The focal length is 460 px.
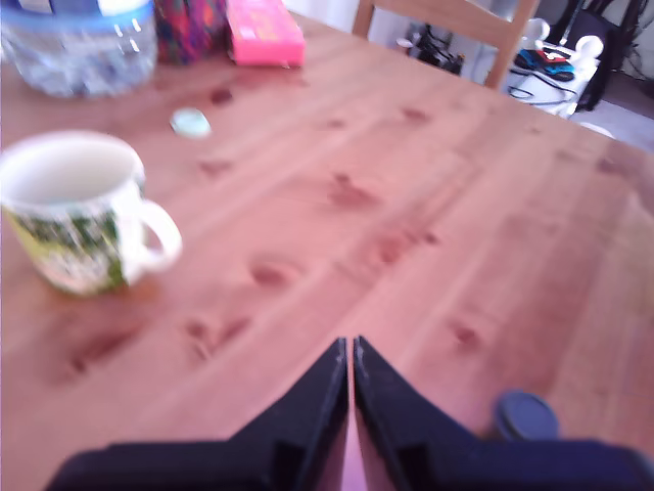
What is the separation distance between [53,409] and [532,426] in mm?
261

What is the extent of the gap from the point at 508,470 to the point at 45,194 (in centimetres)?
33.3

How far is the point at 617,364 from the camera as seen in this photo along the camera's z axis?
13.29 inches

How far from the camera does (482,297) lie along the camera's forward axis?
366mm

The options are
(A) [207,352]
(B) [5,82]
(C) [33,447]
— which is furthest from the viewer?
(B) [5,82]

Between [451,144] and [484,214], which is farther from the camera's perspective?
[451,144]

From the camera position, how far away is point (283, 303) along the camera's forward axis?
1.092 ft

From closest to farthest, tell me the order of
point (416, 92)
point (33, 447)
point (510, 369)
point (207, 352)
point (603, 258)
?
point (33, 447) → point (207, 352) → point (510, 369) → point (603, 258) → point (416, 92)

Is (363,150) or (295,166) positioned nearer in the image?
(295,166)

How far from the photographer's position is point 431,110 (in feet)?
1.920

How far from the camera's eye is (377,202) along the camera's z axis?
43.4cm

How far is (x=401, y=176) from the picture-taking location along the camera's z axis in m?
0.470

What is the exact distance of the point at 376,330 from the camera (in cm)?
32.7

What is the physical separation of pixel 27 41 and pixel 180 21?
16.6 cm

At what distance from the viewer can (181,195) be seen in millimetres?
400

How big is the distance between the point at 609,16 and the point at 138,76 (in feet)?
9.411

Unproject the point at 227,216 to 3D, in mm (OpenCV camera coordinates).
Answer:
(-87, -28, 390)

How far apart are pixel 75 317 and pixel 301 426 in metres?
0.271

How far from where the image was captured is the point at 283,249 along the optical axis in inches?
14.64

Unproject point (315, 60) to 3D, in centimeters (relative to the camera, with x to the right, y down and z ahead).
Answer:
(-2.1, -26.2, 64.3)

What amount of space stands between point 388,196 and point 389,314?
0.144 metres

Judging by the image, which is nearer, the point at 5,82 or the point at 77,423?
the point at 77,423

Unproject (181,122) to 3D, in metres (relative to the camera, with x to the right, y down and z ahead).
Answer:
(-0.154, -0.132, 0.479)
